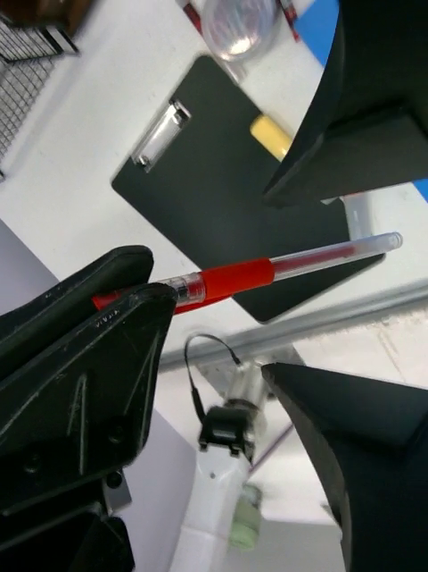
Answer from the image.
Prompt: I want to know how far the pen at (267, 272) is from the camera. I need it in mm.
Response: 124 mm

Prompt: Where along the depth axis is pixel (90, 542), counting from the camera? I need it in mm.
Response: 128 mm

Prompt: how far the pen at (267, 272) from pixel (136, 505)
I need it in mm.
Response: 745 mm

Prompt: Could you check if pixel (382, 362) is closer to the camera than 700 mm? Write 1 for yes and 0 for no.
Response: 1

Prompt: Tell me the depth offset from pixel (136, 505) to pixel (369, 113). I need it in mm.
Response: -622 mm

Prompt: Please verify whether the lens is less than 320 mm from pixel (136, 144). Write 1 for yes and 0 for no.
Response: 0

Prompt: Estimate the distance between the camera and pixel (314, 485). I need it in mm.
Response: 787 mm

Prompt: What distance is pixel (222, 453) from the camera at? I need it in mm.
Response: 474 mm

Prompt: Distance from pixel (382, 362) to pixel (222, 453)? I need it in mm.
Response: 266 mm

